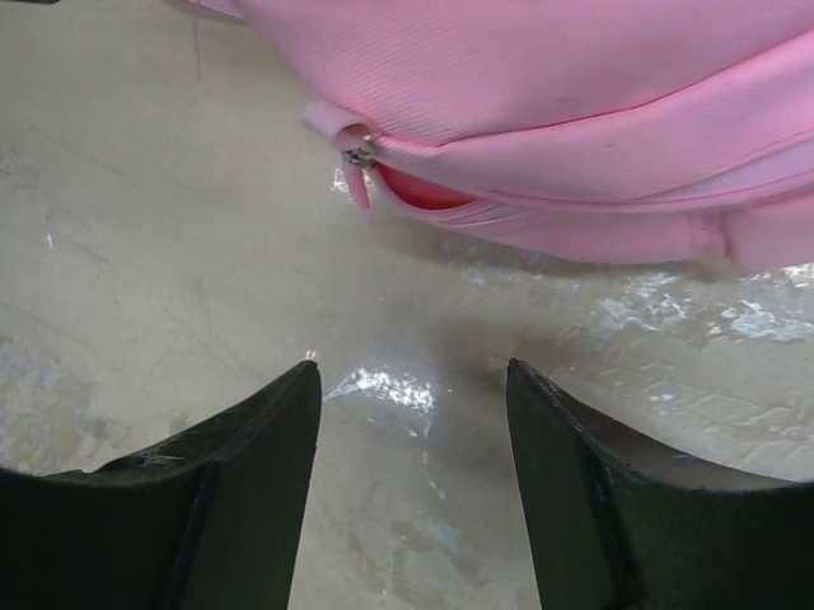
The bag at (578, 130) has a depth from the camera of 9.4 cm.
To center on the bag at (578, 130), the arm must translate right.
